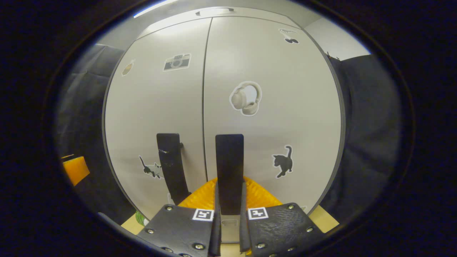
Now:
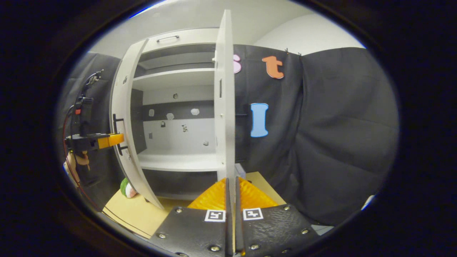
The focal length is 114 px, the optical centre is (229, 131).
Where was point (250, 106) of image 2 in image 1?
hidden
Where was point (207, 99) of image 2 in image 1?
hidden
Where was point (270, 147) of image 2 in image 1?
hidden
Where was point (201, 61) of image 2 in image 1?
hidden
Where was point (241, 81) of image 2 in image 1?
hidden
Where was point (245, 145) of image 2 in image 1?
hidden
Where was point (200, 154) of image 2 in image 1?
hidden
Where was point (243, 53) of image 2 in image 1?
hidden
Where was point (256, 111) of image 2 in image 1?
hidden
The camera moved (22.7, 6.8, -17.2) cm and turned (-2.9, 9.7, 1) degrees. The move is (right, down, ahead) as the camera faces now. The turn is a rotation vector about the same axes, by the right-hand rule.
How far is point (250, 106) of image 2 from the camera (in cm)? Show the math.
Match in image 1: hidden, so can't triangulate
Depth ≈ 82.0 cm
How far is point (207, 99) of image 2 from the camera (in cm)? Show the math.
Match in image 1: hidden, so can't triangulate
Depth ≈ 57.6 cm
